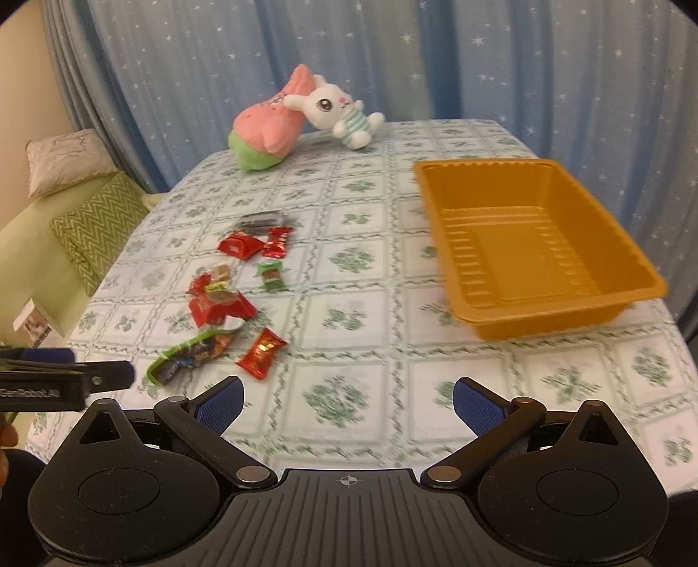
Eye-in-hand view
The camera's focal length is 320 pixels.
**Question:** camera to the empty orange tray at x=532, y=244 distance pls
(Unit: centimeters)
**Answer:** Roughly 34.4 cm.

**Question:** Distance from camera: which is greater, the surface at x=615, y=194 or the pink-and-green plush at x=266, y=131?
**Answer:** The surface at x=615, y=194.

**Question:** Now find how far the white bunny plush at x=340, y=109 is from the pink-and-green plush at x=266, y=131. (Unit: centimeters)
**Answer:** Roughly 15.0 cm.

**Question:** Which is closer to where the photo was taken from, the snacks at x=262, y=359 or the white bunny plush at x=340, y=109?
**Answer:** The snacks.

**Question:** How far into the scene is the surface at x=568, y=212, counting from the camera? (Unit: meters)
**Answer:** Roughly 0.331 m.

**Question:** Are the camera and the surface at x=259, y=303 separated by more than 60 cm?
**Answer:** No.

